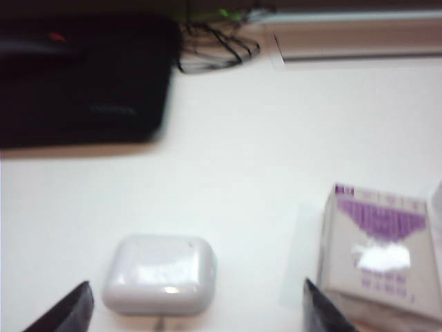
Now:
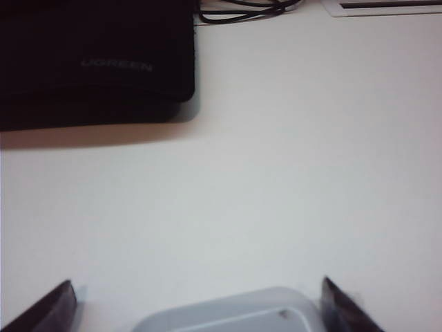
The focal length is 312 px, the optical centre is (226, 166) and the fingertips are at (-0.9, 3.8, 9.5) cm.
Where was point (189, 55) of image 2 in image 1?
[160, 101]
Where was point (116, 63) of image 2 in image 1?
[109, 108]
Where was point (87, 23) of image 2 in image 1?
[92, 77]
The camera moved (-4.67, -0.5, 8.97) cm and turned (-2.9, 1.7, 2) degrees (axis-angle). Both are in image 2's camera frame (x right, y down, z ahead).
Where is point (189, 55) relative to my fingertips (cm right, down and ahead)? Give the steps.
In image 1: (160, 101)
Lens distortion: small
Corrected for the turn = (160, 101) rotated by (2.9, -1.7, -2) degrees = (147, 86)
Shift in x = 147 - 189 = -42 px
Pixels from centre = 147 - 226 = -79 px
Depth = (focal length · move right - pixels from centre · move ahead) / shift = (312 · (-4.67) - (-79) · 8.97) / (-42) = (-1457.04 - (-708.63)) / (-42) = -748.41 / (-42) = 17.8 cm
Right of the camera = (x - centre x) · depth / focal length = (189 - 226) · 17.8 / 312 = -2.1 cm
Down from the camera = (y - centre y) · depth / focal length = (55 - 166) · 17.8 / 312 = -6.3 cm
From the fingertips = (right, down, depth) - fingertips = (-2.1, -6.3, 17.8) - (-0.9, 3.8, 9.5) = (-1.2, -10.1, 8.3) cm
If I closed now, would that point be between the fingertips? no
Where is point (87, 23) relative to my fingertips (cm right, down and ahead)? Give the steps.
In image 1: (92, 77)
Lens distortion: small
Corrected for the turn = (92, 77) rotated by (2.9, -1.7, -2) degrees = (75, 63)
Shift in y = 63 - 23 = 40 px
Pixels from centre = 63 - 166 = -103 px
Depth = (focal length · move down - pixels from centre · move ahead) / shift = (312 · (-0.5) - (-103) · 8.97) / 40 = (-156 - (-923.91)) / 40 = 767.91 / 40 = 19.2 cm
Right of the camera = (x - centre x) · depth / focal length = (87 - 226) · 19.2 / 312 = -8.6 cm
Down from the camera = (y - centre y) · depth / focal length = (23 - 166) · 19.2 / 312 = -8.8 cm
From the fingertips = (right, down, depth) - fingertips = (-8.6, -8.8, 19.2) - (-0.9, 3.8, 9.5) = (-7.7, -12.6, 9.7) cm
If I closed now, would that point be between the fingertips? no
